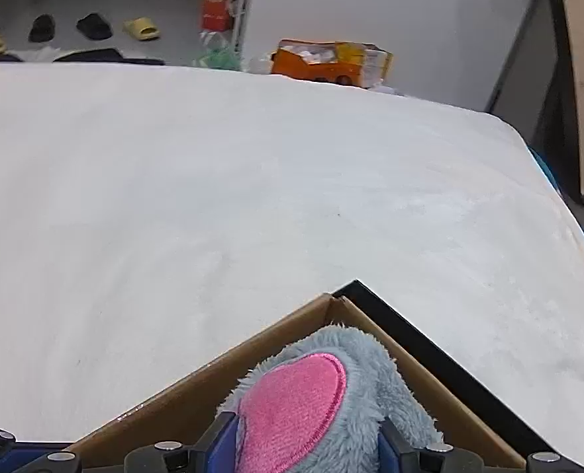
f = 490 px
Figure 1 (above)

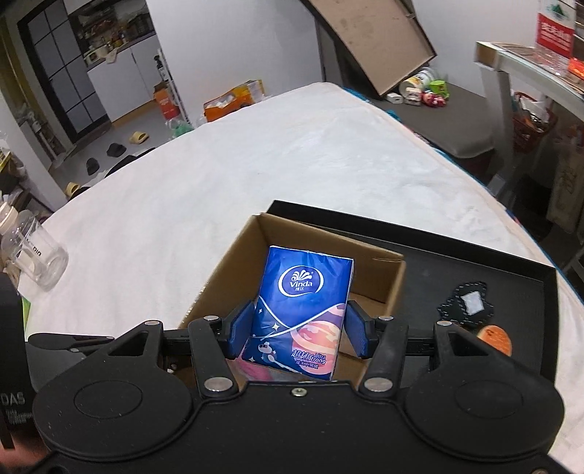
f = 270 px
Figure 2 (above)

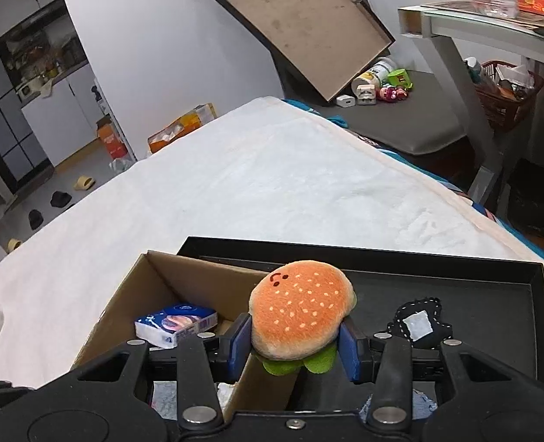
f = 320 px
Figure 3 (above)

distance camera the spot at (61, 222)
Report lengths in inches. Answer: ~26.5 inches.
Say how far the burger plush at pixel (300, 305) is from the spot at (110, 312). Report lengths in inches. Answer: ~8.5 inches.
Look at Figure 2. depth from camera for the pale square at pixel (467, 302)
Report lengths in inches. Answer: ~10.4 inches.
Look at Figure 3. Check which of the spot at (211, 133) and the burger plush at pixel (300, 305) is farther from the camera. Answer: The spot at (211, 133).
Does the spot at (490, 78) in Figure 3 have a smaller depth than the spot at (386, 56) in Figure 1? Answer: Yes.
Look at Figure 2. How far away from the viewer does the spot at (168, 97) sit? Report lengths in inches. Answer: ~68.5 inches.
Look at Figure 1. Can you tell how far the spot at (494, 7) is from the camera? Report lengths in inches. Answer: ~57.5 inches.
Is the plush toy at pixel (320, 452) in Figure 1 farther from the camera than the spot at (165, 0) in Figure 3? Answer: No.
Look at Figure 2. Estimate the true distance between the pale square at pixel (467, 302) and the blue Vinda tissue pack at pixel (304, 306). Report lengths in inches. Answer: ~9.2 inches.
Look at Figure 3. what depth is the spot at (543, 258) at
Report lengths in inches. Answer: ~10.4 inches.
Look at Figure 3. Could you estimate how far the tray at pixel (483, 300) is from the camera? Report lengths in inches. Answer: ~10.4 inches.
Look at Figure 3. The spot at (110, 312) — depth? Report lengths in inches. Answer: ~10.2 inches.
